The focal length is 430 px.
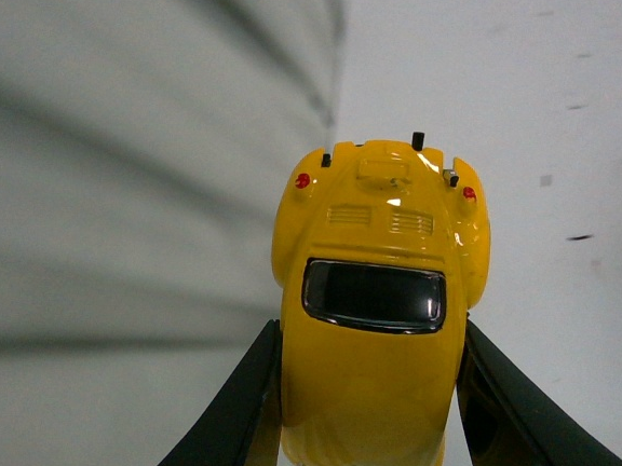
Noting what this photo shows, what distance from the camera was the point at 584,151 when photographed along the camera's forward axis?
32.3 centimetres

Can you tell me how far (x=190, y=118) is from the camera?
290mm

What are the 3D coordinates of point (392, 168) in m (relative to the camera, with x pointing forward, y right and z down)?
(0.088, 0.017, -0.013)

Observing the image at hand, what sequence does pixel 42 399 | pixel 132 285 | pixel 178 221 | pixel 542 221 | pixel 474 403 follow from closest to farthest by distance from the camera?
pixel 474 403 < pixel 42 399 < pixel 132 285 < pixel 178 221 < pixel 542 221

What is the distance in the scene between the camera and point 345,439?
0.281ft

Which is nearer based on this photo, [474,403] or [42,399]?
[474,403]

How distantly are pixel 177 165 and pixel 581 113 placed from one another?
307 millimetres

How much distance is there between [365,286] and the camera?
82 millimetres

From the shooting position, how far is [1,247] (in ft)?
0.630

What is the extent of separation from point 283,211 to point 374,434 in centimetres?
4.9

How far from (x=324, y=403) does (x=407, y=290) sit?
0.028 metres

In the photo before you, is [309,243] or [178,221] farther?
[178,221]

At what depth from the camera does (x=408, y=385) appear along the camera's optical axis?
0.080 metres

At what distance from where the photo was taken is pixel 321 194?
0.301 feet

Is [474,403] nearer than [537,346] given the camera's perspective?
Yes

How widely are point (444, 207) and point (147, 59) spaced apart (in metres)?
0.234

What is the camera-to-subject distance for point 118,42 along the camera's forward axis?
241 millimetres

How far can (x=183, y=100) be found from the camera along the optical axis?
284 millimetres

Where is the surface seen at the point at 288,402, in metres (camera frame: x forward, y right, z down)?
(0.086, -0.004, 0.034)

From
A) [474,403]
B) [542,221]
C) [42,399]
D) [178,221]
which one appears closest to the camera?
[474,403]

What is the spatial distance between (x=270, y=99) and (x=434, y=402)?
1.098 ft

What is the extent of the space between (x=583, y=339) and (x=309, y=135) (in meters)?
0.298

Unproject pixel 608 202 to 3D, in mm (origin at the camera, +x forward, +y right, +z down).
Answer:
(307, 218, -23)
